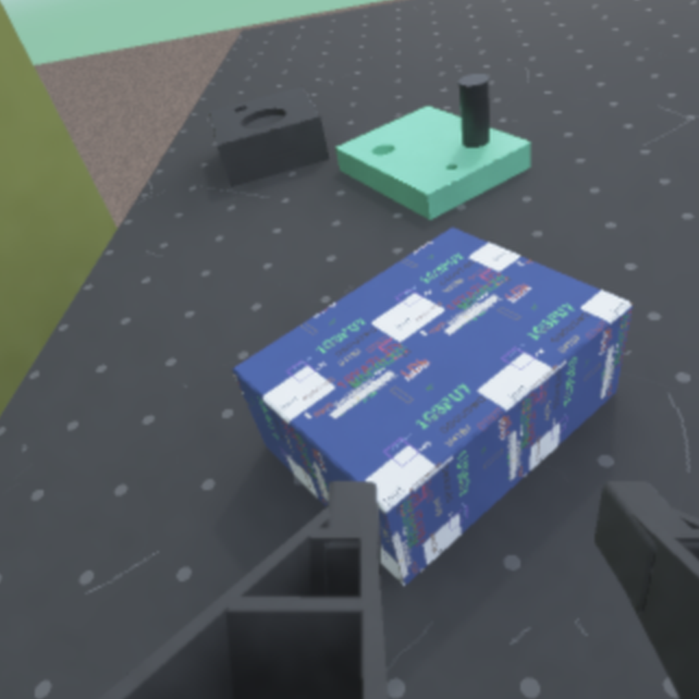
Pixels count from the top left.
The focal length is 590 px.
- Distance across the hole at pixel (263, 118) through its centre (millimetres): 34 millimeters
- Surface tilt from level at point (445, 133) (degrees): 0 deg
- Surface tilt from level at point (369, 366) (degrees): 0 deg
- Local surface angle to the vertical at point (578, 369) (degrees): 0 deg
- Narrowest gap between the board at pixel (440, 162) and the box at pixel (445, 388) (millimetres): 86 millimeters
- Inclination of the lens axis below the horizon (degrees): 41 deg
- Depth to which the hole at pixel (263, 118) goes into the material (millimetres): 5 millimeters
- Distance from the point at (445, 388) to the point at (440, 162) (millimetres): 222 millimeters
